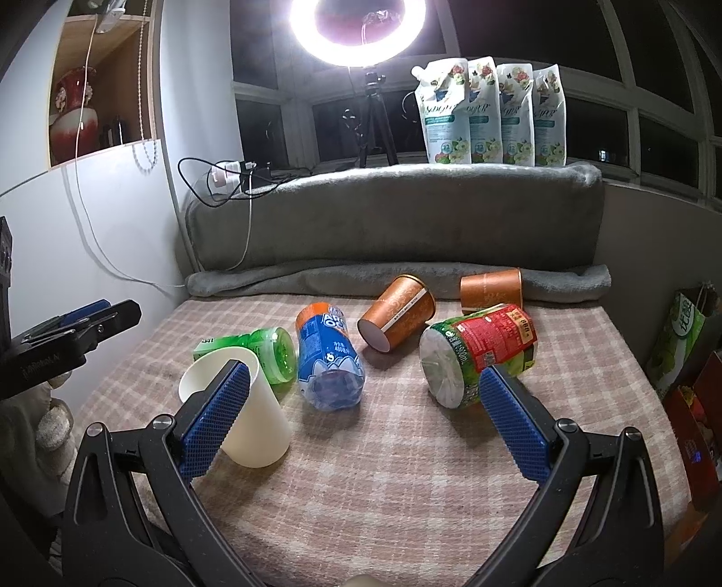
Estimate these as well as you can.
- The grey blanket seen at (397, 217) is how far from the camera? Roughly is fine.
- 43 cm from the camera.
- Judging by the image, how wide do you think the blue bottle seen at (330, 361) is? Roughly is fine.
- Close to 6 cm.
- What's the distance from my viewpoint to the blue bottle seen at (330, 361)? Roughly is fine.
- It's 24 cm away.
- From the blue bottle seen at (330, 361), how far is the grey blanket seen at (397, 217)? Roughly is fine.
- Roughly 27 cm in a straight line.
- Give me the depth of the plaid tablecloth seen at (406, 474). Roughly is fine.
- Somewhere near 19 cm.
